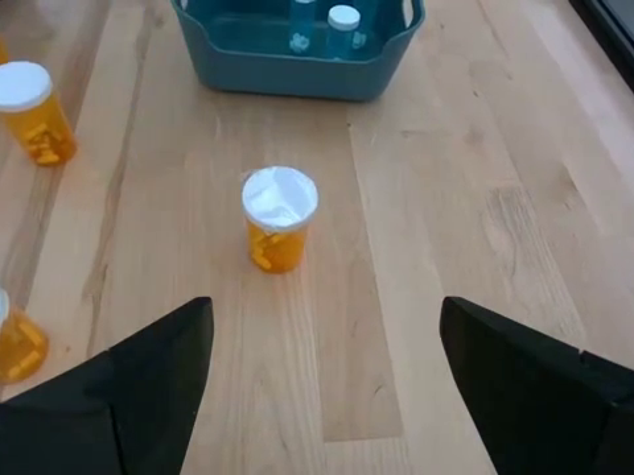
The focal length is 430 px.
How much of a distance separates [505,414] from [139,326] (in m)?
0.237

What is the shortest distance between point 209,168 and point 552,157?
29.9 cm

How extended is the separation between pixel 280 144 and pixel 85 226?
0.167m

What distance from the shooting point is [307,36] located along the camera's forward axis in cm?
41.5

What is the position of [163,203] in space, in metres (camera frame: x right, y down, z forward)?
(-0.117, -0.026, 0.316)

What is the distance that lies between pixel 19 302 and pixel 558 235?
0.393 m

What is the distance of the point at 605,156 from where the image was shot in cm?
40.0

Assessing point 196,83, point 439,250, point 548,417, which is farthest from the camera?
point 196,83

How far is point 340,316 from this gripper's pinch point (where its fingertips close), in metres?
0.181

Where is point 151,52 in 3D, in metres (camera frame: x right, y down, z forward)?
(-0.163, -0.183, 0.406)

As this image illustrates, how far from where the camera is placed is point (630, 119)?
43.1 cm

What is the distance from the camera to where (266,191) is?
0.251 m

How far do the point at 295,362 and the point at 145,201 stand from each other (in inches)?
6.49

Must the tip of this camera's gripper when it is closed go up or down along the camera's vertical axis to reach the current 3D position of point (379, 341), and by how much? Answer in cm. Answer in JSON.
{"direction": "down", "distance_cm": 4.9}

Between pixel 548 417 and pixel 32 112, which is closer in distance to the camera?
pixel 548 417

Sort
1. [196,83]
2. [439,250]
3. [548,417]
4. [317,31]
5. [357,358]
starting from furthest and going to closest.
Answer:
[317,31], [196,83], [439,250], [357,358], [548,417]

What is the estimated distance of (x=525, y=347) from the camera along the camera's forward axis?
0.078 metres

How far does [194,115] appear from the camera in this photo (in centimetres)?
36.8

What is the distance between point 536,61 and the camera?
466mm

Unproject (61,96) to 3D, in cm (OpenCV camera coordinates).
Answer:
(-22.8, -12.6, 36.1)

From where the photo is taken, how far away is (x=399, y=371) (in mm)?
273

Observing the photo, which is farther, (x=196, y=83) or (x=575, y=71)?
(x=575, y=71)

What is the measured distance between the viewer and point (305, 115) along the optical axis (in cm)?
38.3

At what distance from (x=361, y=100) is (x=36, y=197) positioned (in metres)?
0.283

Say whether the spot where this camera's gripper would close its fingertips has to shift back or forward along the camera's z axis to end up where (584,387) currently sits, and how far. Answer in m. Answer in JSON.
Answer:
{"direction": "back", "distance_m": 0.045}

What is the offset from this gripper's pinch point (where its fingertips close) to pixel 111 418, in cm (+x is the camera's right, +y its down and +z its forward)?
(-3.0, 0.6, -5.4)

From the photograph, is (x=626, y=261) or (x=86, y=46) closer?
(x=626, y=261)
